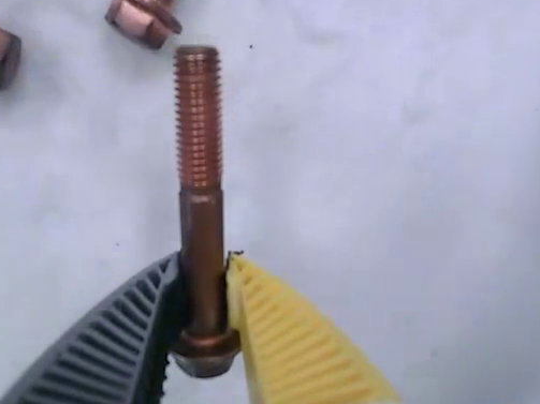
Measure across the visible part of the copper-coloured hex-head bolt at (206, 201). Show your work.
Actual size: about 8.0 cm
Edge pixels: (206, 47), (206, 376)
Size in pixels = 376 - 47 = 329 px
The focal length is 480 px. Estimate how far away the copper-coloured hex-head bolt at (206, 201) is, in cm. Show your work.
Depth = focal length * actual size / size in pixels = 480 * 8.0 / 329 = 11.7 cm
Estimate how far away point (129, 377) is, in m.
0.087
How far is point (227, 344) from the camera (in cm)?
12.2
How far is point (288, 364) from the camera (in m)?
0.094
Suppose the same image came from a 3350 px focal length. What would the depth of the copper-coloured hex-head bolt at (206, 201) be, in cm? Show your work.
Depth = focal length * actual size / size in pixels = 3350 * 8.0 / 329 = 81.5 cm
